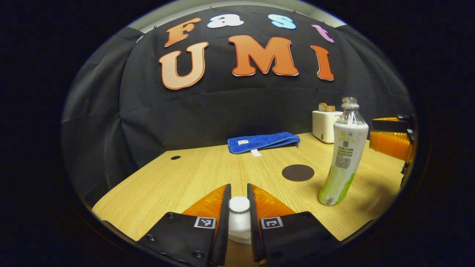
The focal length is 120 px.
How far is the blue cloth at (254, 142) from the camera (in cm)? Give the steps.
Real span ≈ 35.0 cm
Endpoints: (228, 146), (299, 137)
Span in pixels = √((299 - 228)² + (146 - 137)²) = 72 px
Depth = focal length × real span / span in pixels = 120 × 35.0 / 72 = 58.3 cm
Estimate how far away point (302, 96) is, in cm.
52.8
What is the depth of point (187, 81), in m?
0.527
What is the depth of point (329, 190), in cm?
13.9
